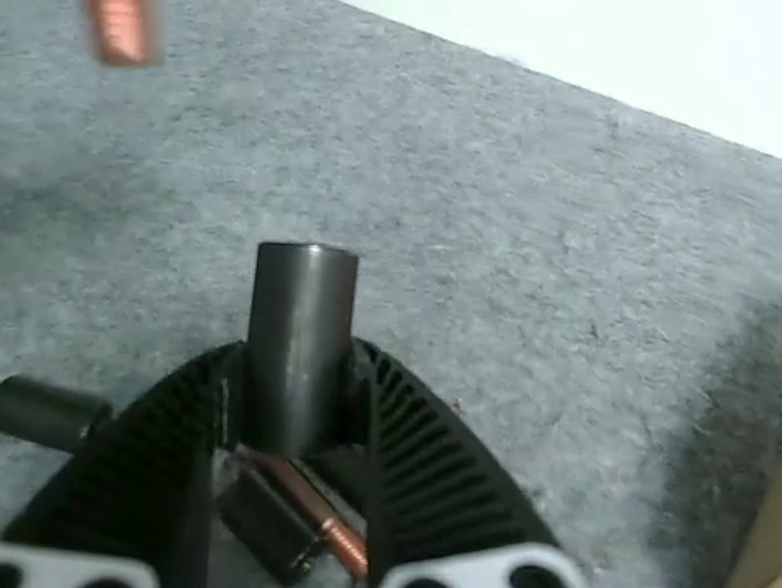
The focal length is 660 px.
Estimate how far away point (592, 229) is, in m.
0.319
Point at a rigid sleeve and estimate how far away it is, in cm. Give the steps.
Location: (300, 322)
Endpoints: (291, 456), (306, 242)
Apparent size = √((306 - 291)² + (456 - 242)²) = 215 px
Real size ≈ 3.8 cm
Distance from the camera = focal length · real size / apparent size = 660 · 3.8 / 215 = 11.7 cm
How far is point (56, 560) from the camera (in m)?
0.070
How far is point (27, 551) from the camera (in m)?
0.071
